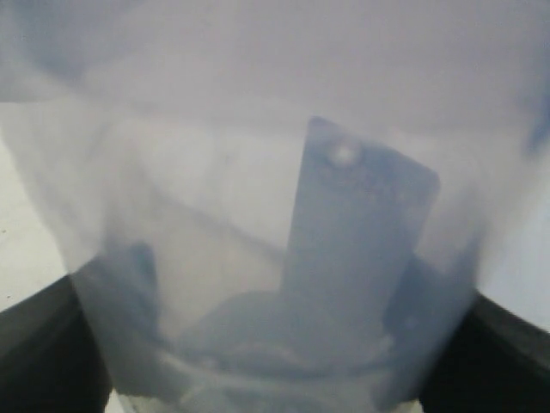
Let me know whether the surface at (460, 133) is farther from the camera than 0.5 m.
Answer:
no
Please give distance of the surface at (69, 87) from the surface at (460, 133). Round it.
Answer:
around 0.24 m
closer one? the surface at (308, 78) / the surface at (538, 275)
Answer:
the surface at (538, 275)
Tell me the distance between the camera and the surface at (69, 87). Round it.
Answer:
around 0.25 m
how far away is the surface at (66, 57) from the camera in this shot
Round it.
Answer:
around 0.25 m
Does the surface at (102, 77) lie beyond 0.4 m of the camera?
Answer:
no
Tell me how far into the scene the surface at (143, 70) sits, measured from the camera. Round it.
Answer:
around 0.25 m
